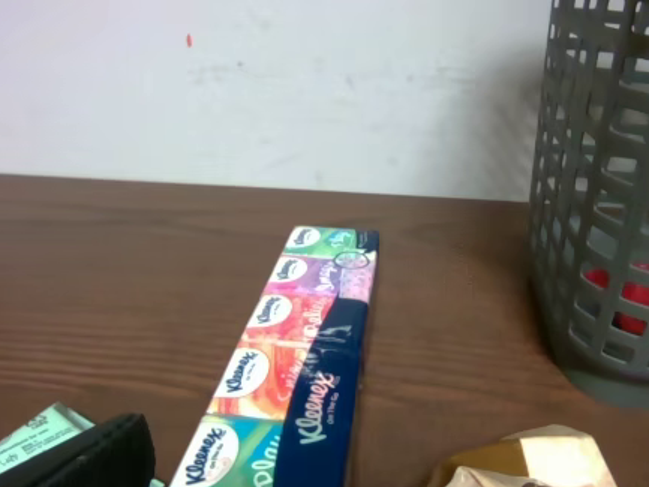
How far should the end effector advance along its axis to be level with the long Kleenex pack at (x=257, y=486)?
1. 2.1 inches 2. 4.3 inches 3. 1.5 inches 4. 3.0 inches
4
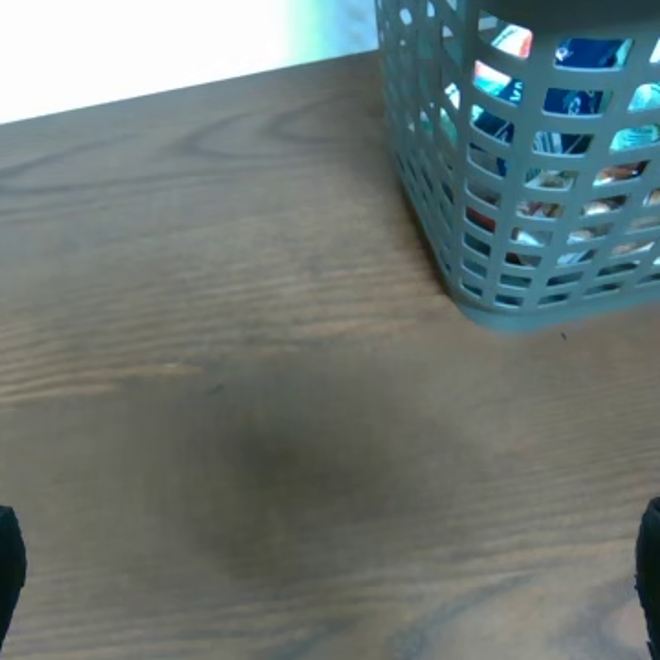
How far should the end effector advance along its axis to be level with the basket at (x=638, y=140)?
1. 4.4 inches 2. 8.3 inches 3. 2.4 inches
2
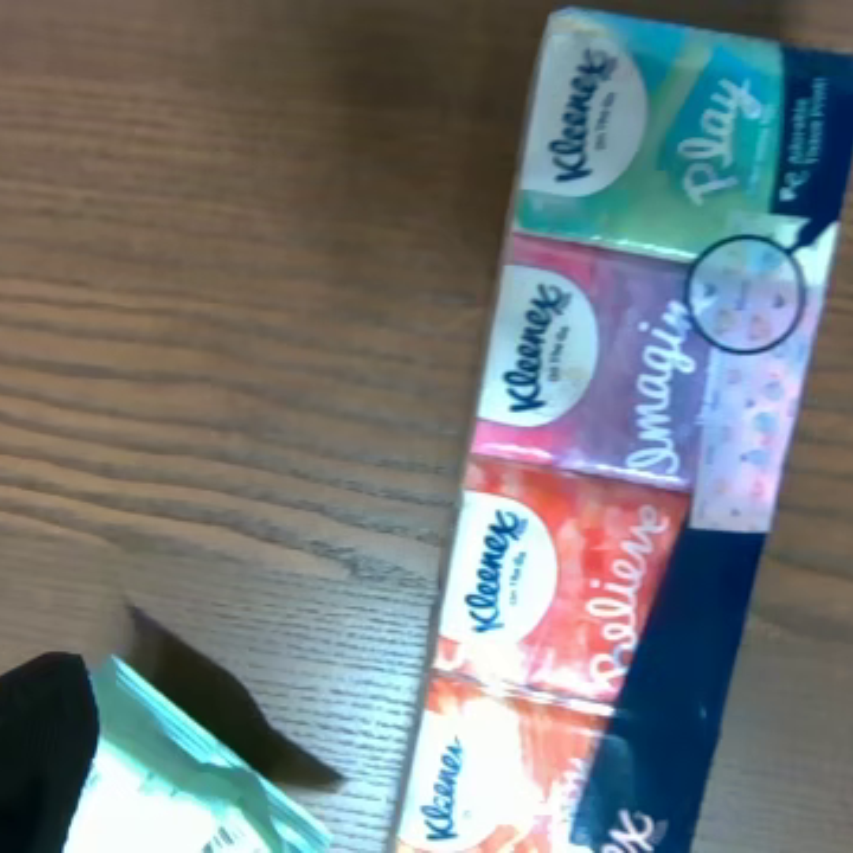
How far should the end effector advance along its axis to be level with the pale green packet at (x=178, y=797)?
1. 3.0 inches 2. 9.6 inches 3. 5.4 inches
1
